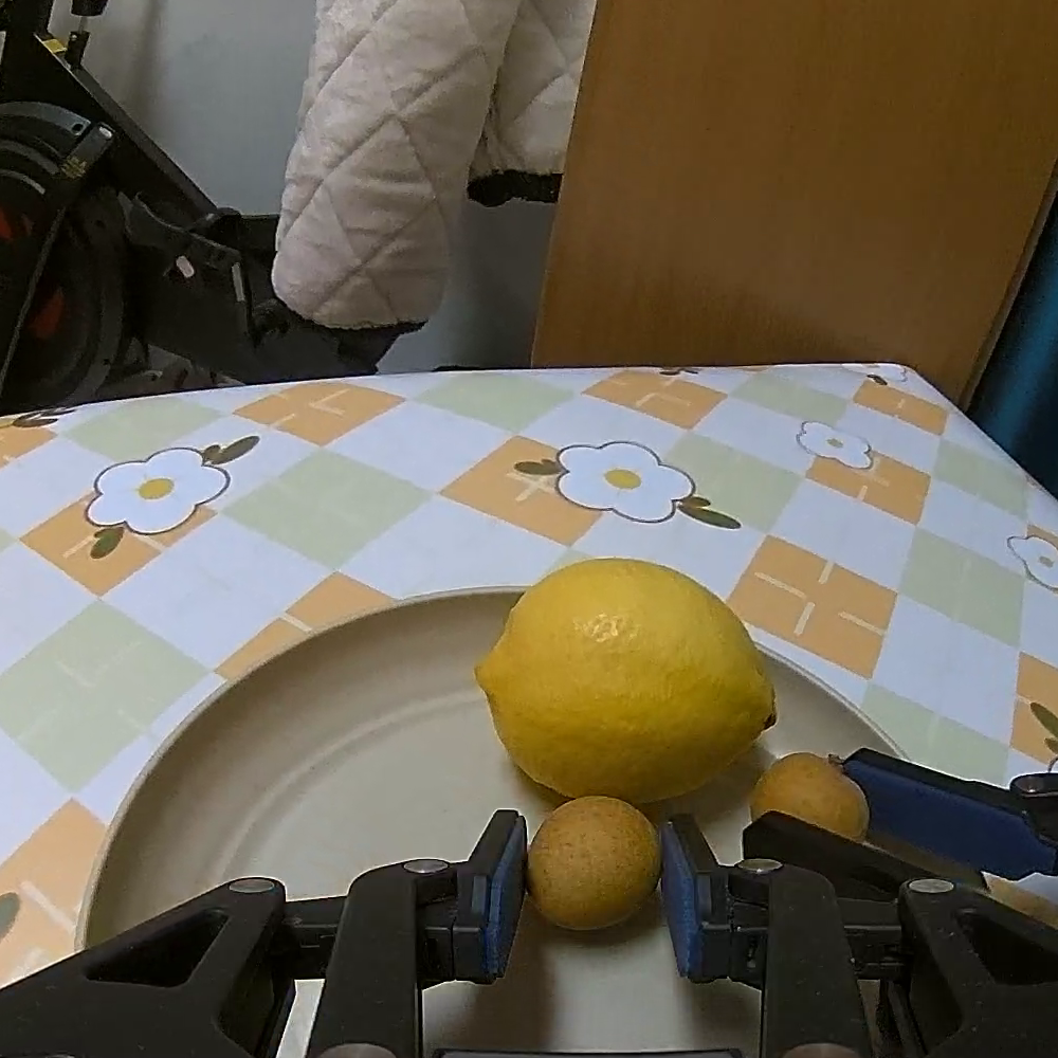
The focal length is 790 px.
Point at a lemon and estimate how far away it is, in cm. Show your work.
Location: (621, 680)
Edges: (518, 765), (722, 602)
Size in the image = √((722 − 518)² + (765 − 602)²) = 261 px
Real size ≈ 5.8 cm
Distance = focal length × real size / size in the image = 790 × 5.8 / 261 = 17.6 cm
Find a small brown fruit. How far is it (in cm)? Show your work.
Location: (593, 862)
Edges: (593, 797), (593, 929)
Size in the image = 929 − 797 = 132 px
Real size ≈ 2.6 cm
Distance = focal length × real size / size in the image = 790 × 2.6 / 132 = 15.6 cm
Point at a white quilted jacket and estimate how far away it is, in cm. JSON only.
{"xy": [451, 41], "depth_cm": 46.8}
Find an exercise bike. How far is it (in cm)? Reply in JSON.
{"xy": [69, 251], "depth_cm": 78.1}
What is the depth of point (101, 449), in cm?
27.3
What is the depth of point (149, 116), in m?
0.903
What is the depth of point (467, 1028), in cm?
14.7
